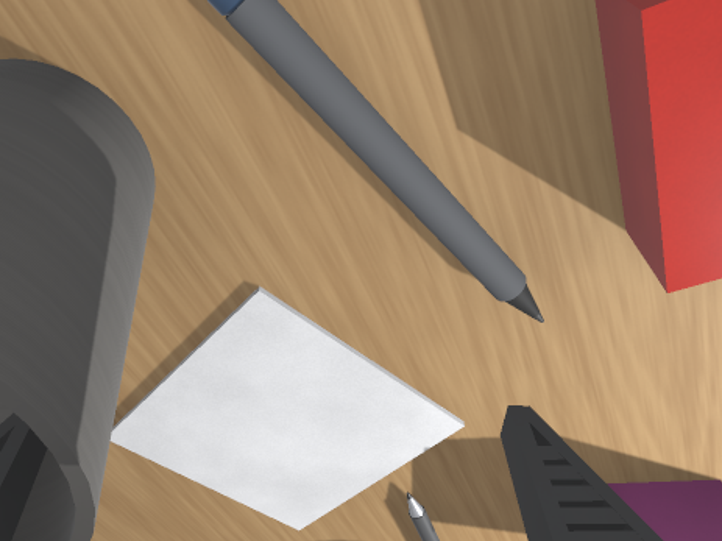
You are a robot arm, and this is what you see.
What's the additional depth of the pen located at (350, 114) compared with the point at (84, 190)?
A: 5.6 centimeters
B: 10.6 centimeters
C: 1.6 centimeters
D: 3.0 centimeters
D
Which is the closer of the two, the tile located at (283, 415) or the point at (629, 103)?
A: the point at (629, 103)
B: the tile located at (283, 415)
A
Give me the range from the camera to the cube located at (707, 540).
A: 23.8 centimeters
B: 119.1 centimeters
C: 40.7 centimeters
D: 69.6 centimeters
A
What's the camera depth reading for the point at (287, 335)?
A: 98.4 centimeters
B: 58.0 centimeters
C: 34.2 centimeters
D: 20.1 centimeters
D
